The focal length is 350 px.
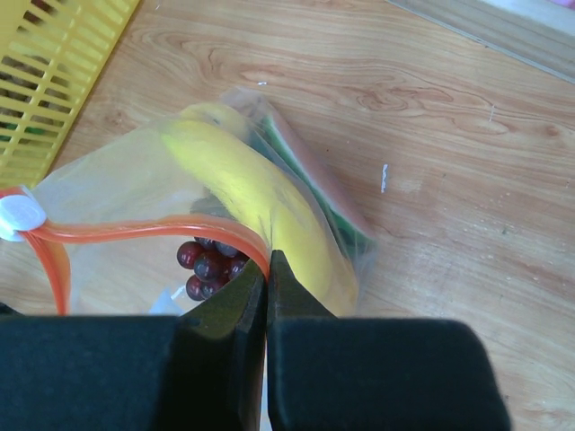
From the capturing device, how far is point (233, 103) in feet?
1.16

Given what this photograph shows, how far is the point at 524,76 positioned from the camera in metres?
0.29

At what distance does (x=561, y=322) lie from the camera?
0.902 feet

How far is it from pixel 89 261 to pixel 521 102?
472 millimetres

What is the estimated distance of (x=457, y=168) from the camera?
0.30 m

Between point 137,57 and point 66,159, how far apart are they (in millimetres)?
152

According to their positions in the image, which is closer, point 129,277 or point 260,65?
point 260,65

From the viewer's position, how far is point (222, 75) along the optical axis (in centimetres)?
36.9

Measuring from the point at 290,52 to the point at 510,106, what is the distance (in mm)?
205

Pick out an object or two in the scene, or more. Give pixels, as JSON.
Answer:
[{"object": "zipper", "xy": [136, 232]}, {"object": "bag", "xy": [109, 189]}]

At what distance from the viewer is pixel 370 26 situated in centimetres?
32.5

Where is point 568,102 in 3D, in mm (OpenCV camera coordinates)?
(228, -89, 278)

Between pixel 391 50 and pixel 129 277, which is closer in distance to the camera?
pixel 391 50

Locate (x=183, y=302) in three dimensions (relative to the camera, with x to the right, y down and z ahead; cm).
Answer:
(-10.8, 9.5, 37.3)

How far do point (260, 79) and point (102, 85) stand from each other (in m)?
0.20

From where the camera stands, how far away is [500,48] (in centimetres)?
29.0

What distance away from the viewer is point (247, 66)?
1.184 feet

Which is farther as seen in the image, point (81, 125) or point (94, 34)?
point (81, 125)
